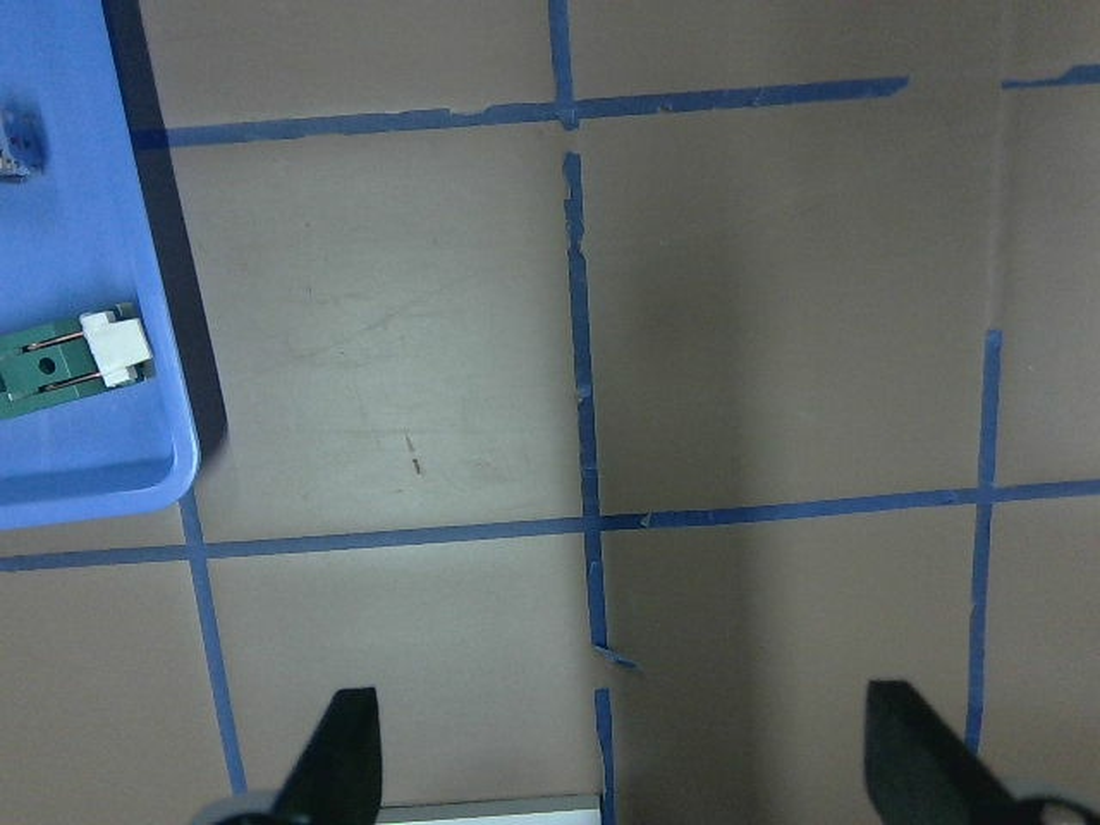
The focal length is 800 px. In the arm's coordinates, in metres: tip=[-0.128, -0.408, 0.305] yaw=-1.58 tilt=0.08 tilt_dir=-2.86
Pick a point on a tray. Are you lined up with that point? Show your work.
Tray: pixel (102, 490)
Spot straight below the gripper: (567, 413)
Offset right in the picture ≈ -0.265 m
Offset up in the picture ≈ -0.035 m
Picture right, in the arm's axes = (cos(yaw), sin(yaw)) = (cos(-1.58), sin(-1.58)) = (-0.009, -1.000)
Picture up, in the arm's axes = (-sin(yaw), cos(yaw)) = (1.000, -0.009)
Move = offset right · picture right + offset up · picture up = -0.265 · (-0.009, -1.000) + (-0.035) · (1.000, -0.009) = (-0.033, 0.265) m
Target = tip + move = (-0.128, -0.408) + (-0.033, 0.265) = (-0.161, -0.143) m
Distance to move = √((-0.033)² + 0.265²) = 0.267 m
Lined up (within 0.02 m)? 0.267 ≥ 0.02, so no
